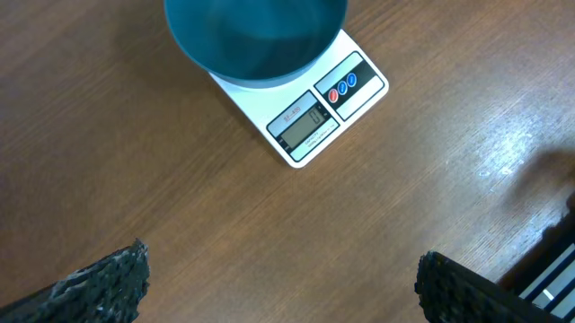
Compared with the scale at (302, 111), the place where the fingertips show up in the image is lower.
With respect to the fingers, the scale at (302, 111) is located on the right.
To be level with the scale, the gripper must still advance 26 cm.
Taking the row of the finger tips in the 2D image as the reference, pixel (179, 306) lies below it.
